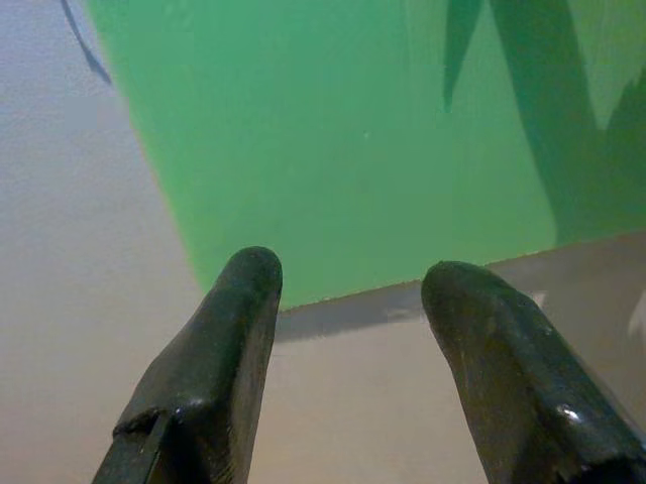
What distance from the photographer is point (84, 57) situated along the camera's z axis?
0.780 ft

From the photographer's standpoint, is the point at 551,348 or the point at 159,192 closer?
the point at 551,348

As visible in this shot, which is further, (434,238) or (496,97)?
(434,238)

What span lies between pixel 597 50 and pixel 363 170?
0.16 meters

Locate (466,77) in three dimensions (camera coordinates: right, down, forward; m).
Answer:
(0.090, -0.105, 0.263)

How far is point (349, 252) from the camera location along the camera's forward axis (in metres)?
0.32

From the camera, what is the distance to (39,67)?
9.40 inches

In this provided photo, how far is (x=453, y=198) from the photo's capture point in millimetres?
307

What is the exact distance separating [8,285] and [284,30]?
0.28 meters

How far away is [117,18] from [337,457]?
18.61 inches

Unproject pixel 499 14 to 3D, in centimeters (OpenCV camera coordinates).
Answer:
(10.3, -13.5, 24.4)

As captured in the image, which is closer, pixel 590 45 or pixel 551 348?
pixel 551 348

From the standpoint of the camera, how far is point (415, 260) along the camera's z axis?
13.16 inches

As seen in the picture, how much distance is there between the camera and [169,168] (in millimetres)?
275

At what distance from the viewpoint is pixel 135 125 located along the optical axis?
0.852ft

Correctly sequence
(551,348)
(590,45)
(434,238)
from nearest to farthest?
(551,348), (590,45), (434,238)

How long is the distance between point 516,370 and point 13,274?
1.187ft

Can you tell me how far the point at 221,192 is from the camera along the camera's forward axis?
28.7cm

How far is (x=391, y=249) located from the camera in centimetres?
32.6

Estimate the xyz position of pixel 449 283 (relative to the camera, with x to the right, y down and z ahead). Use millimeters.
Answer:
(27, 9, 90)

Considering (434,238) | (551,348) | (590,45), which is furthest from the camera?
(434,238)

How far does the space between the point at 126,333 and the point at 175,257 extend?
93 millimetres

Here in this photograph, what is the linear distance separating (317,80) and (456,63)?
0.291 feet
